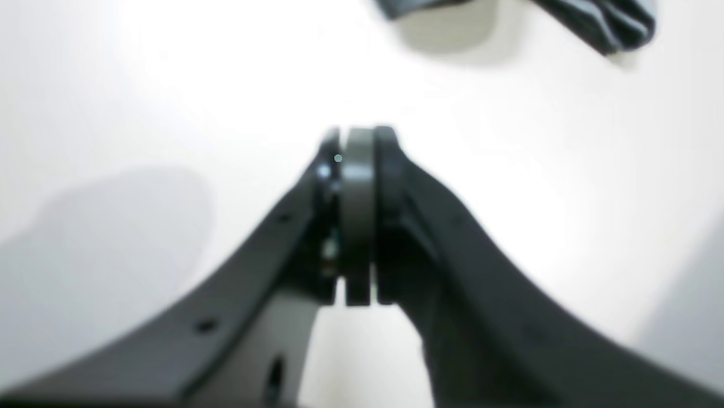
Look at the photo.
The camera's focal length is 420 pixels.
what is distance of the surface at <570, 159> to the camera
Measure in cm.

19.6

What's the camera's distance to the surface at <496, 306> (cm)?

6.2

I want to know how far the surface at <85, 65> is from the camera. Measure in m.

0.145

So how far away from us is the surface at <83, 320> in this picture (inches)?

5.6

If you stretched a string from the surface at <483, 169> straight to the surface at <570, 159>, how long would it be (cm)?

4.7

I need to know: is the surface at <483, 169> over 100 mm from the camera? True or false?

true

